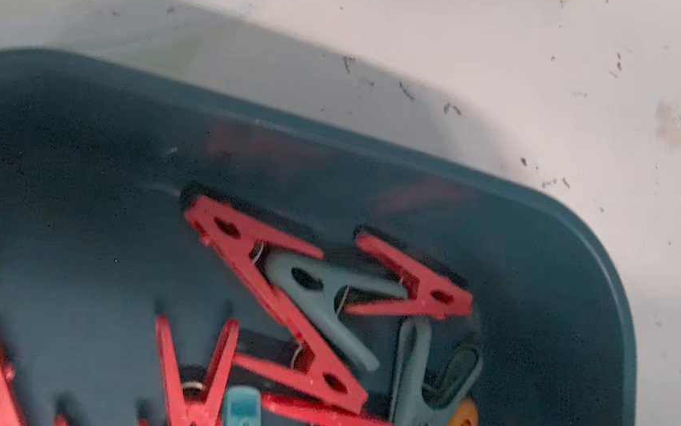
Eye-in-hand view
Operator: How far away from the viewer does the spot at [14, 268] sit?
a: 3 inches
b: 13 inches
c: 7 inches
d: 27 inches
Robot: c: 7 inches
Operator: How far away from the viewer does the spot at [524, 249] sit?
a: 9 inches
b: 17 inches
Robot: a: 9 inches
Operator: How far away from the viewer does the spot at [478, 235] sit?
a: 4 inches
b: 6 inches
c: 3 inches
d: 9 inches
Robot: d: 9 inches
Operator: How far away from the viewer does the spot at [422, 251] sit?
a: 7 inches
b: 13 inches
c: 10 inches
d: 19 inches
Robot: c: 10 inches
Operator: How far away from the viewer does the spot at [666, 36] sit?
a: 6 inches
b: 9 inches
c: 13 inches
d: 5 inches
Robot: c: 13 inches
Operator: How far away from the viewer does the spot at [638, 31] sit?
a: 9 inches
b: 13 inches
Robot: b: 13 inches
